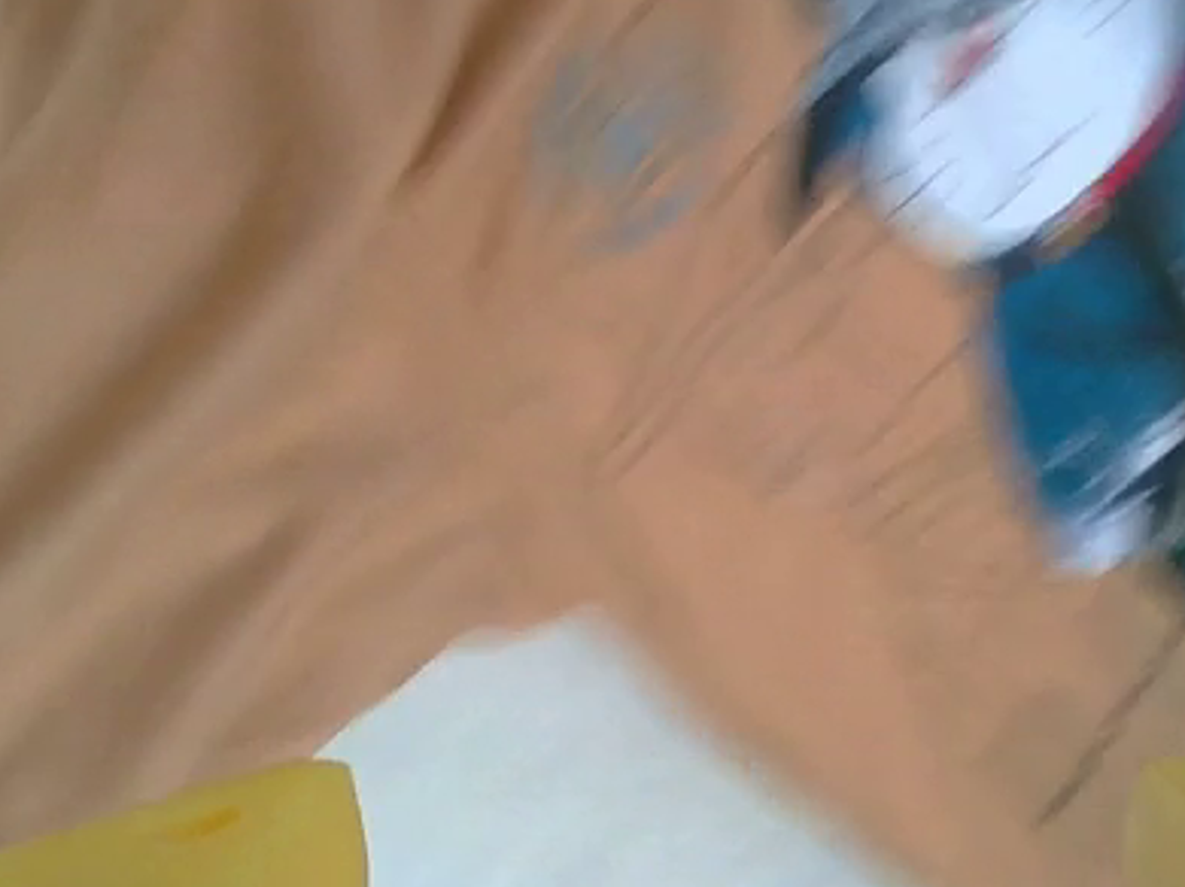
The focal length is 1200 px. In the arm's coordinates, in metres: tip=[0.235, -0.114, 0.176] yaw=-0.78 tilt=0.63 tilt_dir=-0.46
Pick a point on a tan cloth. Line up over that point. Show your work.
Tan cloth: at (253, 375)
Going straight down, the gripper lands at: (240, 378)
Offset right in the picture ≈ 0.003 m
Offset up in the picture ≈ 0.000 m
Picture right, in the arm's axes = (cos(yaw), sin(yaw)) = (cos(-0.78), sin(-0.78)) = (0.711, -0.703)
Picture up, in the arm's axes = (-sin(yaw), cos(yaw)) = (0.703, 0.711)
Move = offset right * picture right + offset up * picture up = 0.003 * (0.711, -0.703) + 0.000 * (0.703, 0.711) = (0.002, -0.002) m
Goal = tip + move = (0.235, -0.114) + (0.002, -0.002) = (0.237, -0.116) m
Length of the move = sqrt(0.002^2 + (-0.002)^2) = 0.003 m
Lined up before the move (within 0.02 m)? 0.003 < 0.02, so yes
